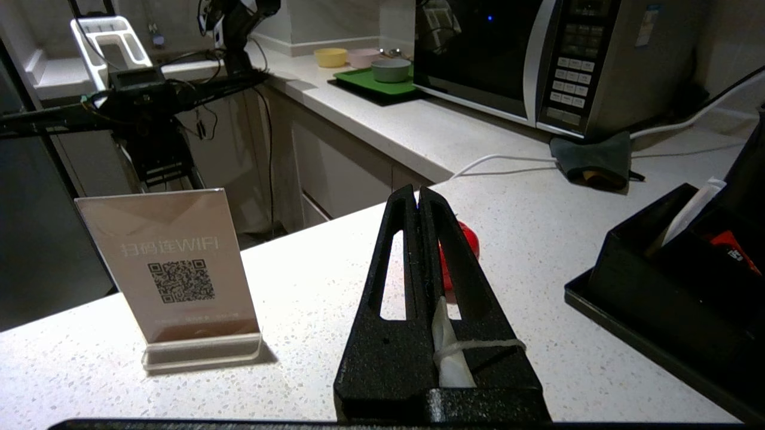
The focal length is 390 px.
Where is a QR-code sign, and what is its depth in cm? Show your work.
Position in the image: (173, 275)
Edges: (120, 292), (242, 261)
Span in pixels = √((242 − 120)² + (292 − 261)²) = 126 px
Actual span ≈ 10.1 cm
Depth = focal length × actual span / span in pixels = 390 × 10.1 / 126 = 31.3 cm
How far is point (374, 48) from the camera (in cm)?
157.7
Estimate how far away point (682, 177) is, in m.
0.613
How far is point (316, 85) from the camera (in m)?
1.100
